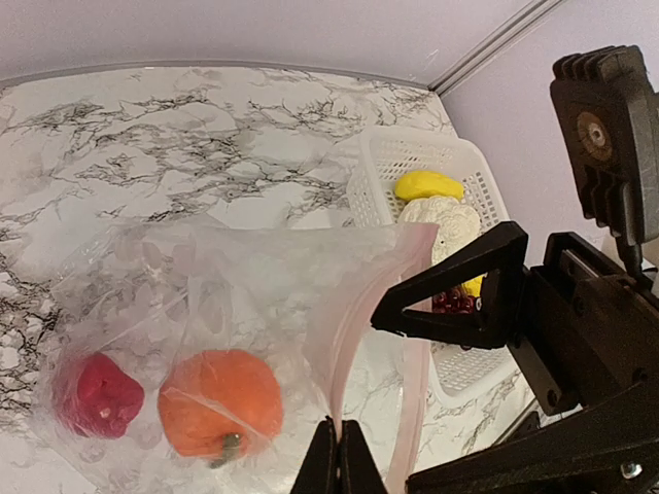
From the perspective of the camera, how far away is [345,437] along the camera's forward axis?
0.261 ft

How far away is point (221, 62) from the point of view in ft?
1.480

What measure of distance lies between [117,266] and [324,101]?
39.5cm

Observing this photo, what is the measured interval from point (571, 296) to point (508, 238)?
0.039 meters

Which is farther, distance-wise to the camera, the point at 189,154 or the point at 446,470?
the point at 189,154

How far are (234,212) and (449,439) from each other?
1.452ft

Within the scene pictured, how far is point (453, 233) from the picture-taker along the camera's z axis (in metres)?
0.444

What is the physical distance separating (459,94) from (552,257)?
0.704m

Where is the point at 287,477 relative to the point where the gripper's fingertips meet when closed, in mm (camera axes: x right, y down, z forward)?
(-53, 188, 228)

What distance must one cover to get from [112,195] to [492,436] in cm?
66.6

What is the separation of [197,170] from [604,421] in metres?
0.422

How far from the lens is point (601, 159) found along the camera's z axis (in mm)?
78

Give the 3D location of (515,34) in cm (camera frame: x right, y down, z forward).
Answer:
(37.0, -45.2, 55.3)

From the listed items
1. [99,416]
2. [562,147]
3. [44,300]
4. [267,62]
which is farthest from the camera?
[562,147]

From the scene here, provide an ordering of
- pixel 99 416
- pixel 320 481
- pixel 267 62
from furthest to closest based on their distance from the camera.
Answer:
pixel 267 62 → pixel 99 416 → pixel 320 481

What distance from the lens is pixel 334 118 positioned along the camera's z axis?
523 millimetres

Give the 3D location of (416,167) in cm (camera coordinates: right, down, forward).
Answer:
(12.4, -13.3, 51.4)

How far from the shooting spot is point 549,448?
0.066 metres

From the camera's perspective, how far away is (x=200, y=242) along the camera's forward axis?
36.0 cm

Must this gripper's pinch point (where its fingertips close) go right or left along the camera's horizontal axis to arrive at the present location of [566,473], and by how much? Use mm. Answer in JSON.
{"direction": "right", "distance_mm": 55}

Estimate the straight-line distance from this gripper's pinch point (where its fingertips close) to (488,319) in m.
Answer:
0.101

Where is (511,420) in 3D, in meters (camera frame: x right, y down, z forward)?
(0.325, 0.309, 0.539)

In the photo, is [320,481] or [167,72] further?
[167,72]

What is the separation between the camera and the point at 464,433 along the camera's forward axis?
473 mm

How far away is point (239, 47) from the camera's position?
1.498 feet

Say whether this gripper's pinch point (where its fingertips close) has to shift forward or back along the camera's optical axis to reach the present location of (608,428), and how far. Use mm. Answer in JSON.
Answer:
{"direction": "back", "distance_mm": 32}

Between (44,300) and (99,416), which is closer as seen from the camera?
(99,416)
